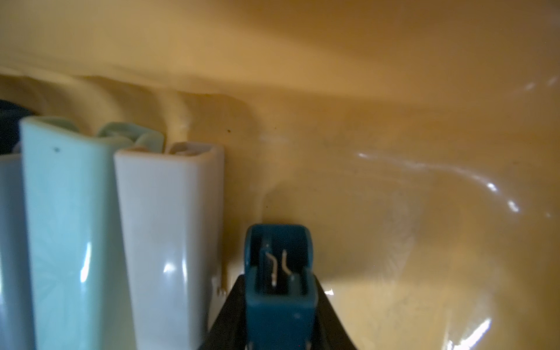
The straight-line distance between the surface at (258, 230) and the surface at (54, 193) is 3 inches.
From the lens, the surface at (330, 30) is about 3 inches away.
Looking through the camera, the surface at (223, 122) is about 3 inches away.
